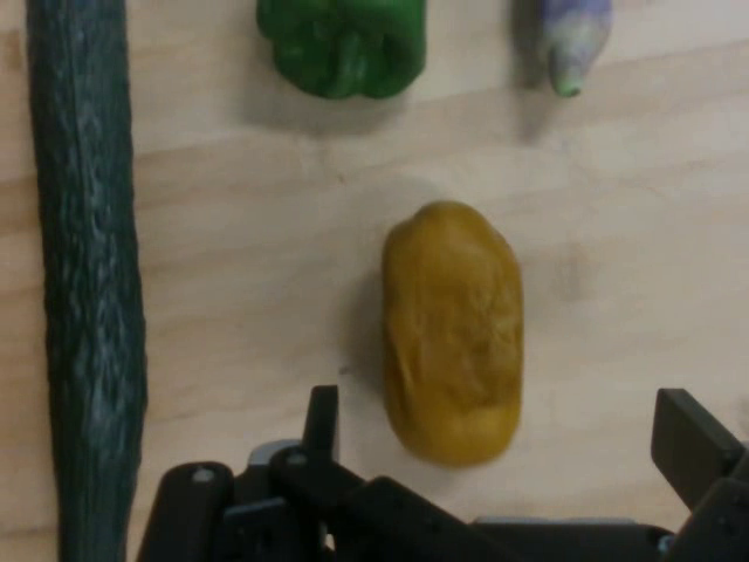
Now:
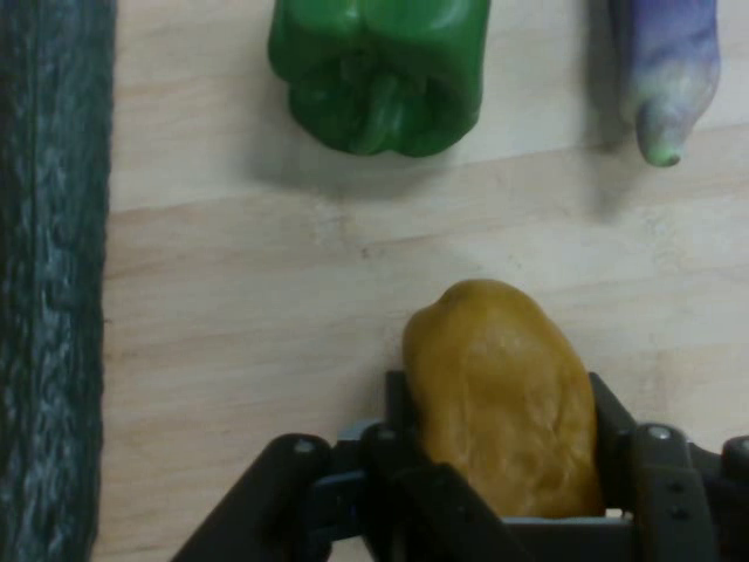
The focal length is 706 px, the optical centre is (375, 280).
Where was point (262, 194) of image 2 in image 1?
[256, 135]
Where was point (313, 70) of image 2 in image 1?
[292, 32]
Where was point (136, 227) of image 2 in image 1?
[155, 166]
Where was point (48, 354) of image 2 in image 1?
[101, 265]
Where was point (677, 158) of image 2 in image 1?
[577, 90]
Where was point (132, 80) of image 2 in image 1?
[142, 44]
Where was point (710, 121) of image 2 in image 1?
[611, 59]
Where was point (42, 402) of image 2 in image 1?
[101, 301]
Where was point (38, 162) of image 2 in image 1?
[78, 114]
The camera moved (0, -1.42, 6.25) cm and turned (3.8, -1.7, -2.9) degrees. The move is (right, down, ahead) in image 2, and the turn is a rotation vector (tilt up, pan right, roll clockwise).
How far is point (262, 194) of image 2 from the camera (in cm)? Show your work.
Match in image 1: (256, 135)
Lens distortion: small
Without the rotation = (256, 135) rotated by (-3.8, 1.7, 2.9) degrees = (285, 179)
Disparity in x = 285 - 262 = 23 px
Pixels from centre = 285 - 375 = -90 px
Depth = (focal length * move right - pixels from centre * move ahead) / disparity = (706 * 0 - (-90) * 6.25) / 23 = (0 - (-562.5)) / 23 = 562.5 / 23 = 24.5 cm
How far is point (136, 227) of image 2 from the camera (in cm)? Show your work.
Match in image 1: (155, 166)
Lens distortion: small
Without the rotation = (155, 166) rotated by (-3.8, 1.7, 2.9) degrees = (184, 204)
Disparity in x = 184 - 136 = 48 px
Pixels from centre = 184 - 375 = -191 px
Depth = (focal length * move right - pixels from centre * move ahead) / disparity = (706 * 0 - (-191) * 6.25) / 48 = (0 - (-1193.75)) / 48 = 1193.75 / 48 = 24.9 cm
